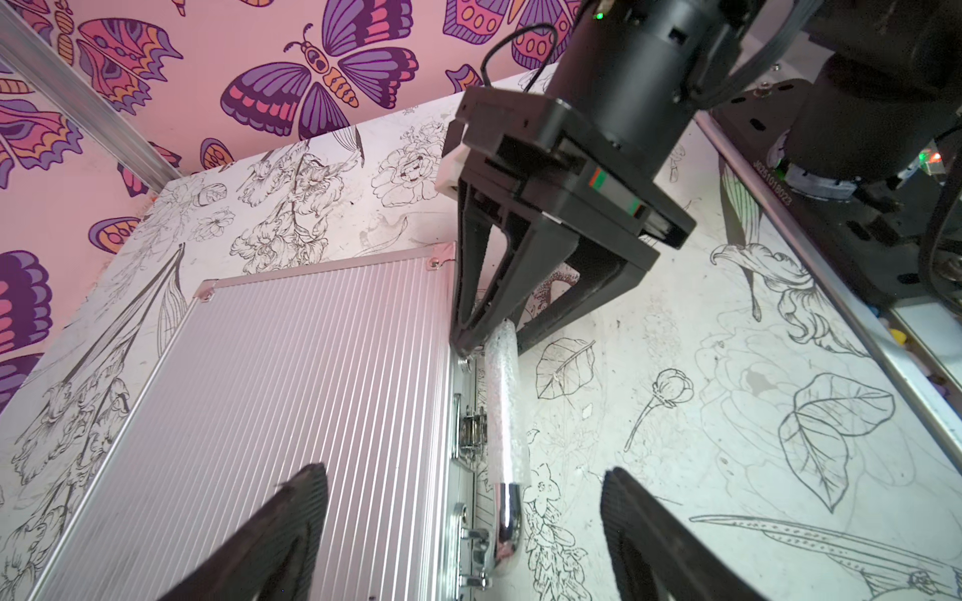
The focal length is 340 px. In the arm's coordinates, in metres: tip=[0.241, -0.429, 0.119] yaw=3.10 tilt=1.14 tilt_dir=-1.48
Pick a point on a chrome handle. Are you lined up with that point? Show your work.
Chrome handle: at (504, 406)
Going straight down, the gripper lands at: (498, 507)
Gap right in the image ≈ 0.004 m
Gap up in the image ≈ 0.037 m
Image right, in the arm's axes = (cos(yaw), sin(yaw)) = (cos(3.10), sin(3.10)) = (-0.999, 0.042)
Image up, in the arm's axes = (-sin(yaw), cos(yaw)) = (-0.042, -0.999)
Move = gap right × image right + gap up × image up = 0.004 × (-0.999, 0.042) + 0.037 × (-0.042, -0.999) = (-0.006, -0.037) m
Goal = tip + move = (0.241, -0.429) + (-0.006, -0.037) = (0.235, -0.466) m
Distance to move = √((-0.006)² + (-0.037)²) = 0.037 m
Lined up (within 0.02 m)? 0.037 ≥ 0.02, so no
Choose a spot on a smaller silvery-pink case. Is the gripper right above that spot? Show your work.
Smaller silvery-pink case: at (291, 396)
Going straight down, the gripper lands at: (498, 507)
Gap right in the image ≈ -0.108 m
Gap up in the image ≈ 0.051 m
Image right, in the arm's axes = (cos(yaw), sin(yaw)) = (cos(3.10), sin(3.10)) = (-0.999, 0.042)
Image up, in the arm's axes = (-sin(yaw), cos(yaw)) = (-0.042, -0.999)
Move = gap right × image right + gap up × image up = -0.108 × (-0.999, 0.042) + 0.051 × (-0.042, -0.999) = (0.106, -0.055) m
Goal = tip + move = (0.241, -0.429) + (0.106, -0.055) = (0.347, -0.484) m
Distance to move = √(0.106² + (-0.055)²) = 0.119 m
Lined up (within 0.02 m)? 0.119 ≥ 0.02, so no
